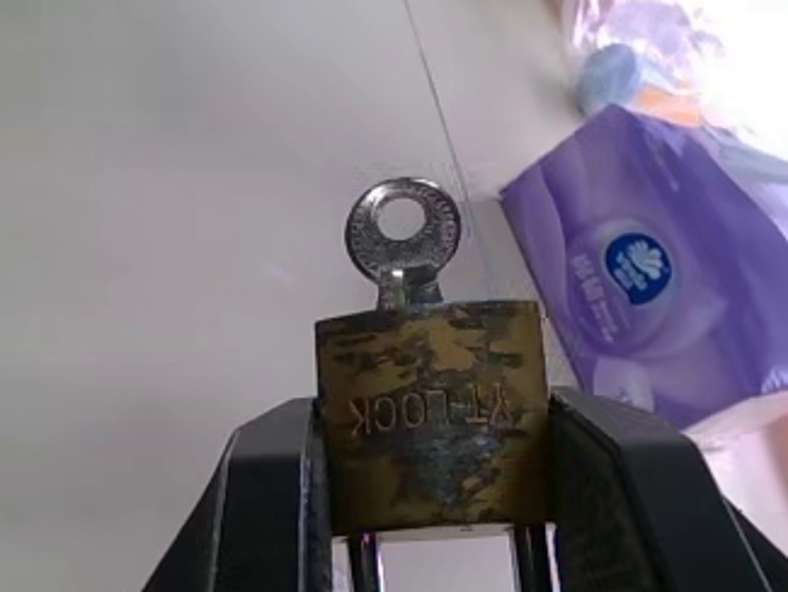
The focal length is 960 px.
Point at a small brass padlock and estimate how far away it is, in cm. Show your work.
Position in the image: (435, 401)
Edge pixels: (328, 456), (546, 445)
Size in pixels = sqrt((546 - 328)^2 + (456 - 445)^2) = 218 px
True size: about 2.1 cm
Distance from the camera = focal length * true size / size in pixels = 960 * 2.1 / 218 = 9.2 cm
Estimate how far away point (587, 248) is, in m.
0.342
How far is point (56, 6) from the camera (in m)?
0.286
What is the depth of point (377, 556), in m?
0.101
